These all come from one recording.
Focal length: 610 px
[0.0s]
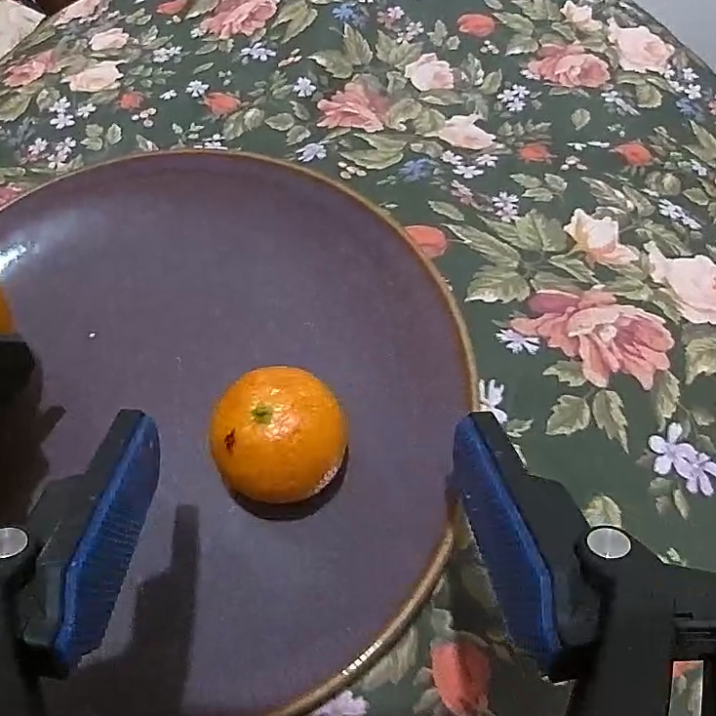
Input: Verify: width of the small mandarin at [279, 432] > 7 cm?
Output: no
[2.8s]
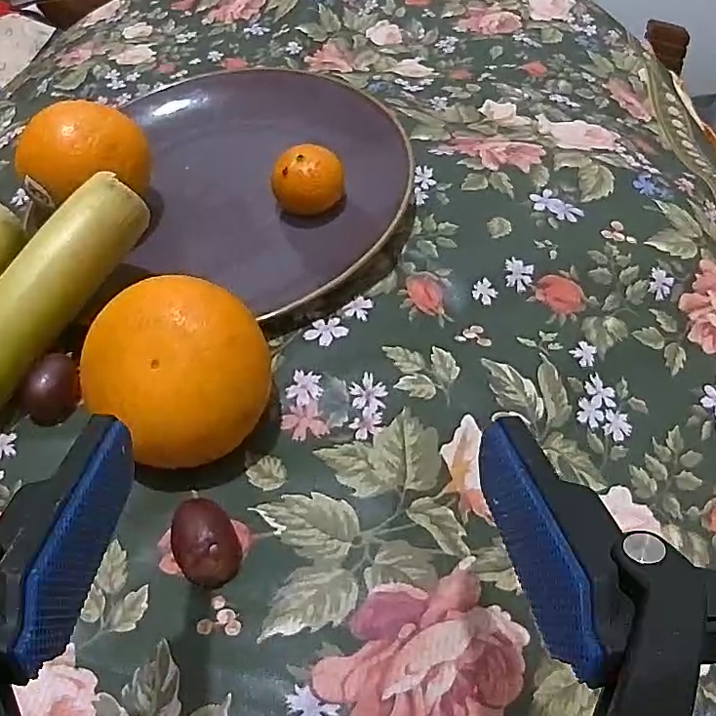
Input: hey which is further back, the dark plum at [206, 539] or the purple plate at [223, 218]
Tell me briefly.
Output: That would be the purple plate.
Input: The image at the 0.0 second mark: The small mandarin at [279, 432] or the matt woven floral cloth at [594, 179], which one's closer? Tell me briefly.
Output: Going with the small mandarin.
